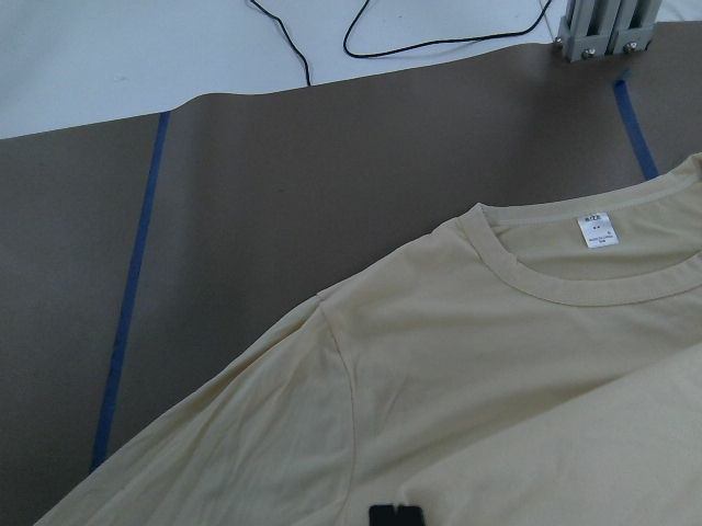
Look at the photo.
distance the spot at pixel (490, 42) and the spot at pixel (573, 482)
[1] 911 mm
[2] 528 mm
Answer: 2
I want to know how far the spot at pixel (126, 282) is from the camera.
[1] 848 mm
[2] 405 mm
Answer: 2
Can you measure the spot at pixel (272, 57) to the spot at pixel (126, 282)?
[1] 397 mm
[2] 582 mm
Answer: 1
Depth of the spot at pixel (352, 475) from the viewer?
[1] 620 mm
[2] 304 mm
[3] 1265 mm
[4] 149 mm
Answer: 2
